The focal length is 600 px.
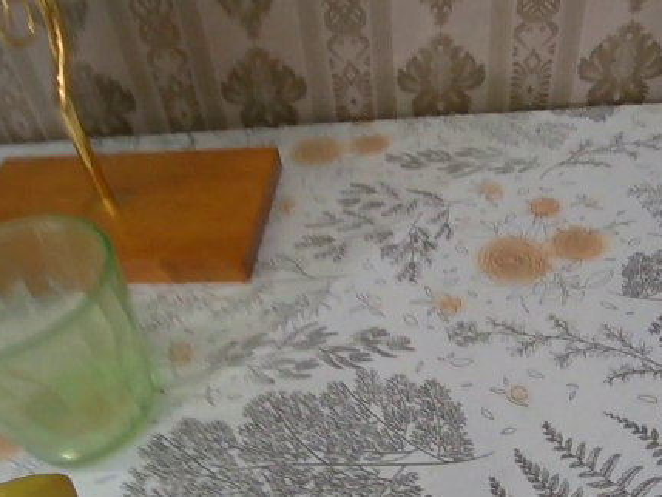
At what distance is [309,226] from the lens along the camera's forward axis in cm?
39.3

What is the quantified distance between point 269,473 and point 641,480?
15.9 cm

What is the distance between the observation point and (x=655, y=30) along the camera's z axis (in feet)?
1.44

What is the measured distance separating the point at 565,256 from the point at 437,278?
7.7 centimetres

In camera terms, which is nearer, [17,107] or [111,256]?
[111,256]

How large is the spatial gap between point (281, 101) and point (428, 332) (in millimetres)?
265

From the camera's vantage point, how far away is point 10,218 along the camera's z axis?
411mm

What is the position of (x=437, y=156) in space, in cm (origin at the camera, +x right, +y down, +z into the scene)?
(7.8, -6.7, 43.7)

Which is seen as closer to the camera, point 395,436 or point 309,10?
point 395,436

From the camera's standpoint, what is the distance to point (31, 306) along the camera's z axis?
0.942ft

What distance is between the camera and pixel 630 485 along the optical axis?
0.24 meters

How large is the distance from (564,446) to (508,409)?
29 millimetres

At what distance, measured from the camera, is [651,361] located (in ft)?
0.92

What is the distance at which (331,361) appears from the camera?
30.7 cm

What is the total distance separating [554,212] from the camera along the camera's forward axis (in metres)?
0.37

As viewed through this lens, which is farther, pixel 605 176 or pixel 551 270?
pixel 605 176

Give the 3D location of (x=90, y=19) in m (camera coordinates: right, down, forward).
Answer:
(-0.180, -0.172, 0.469)
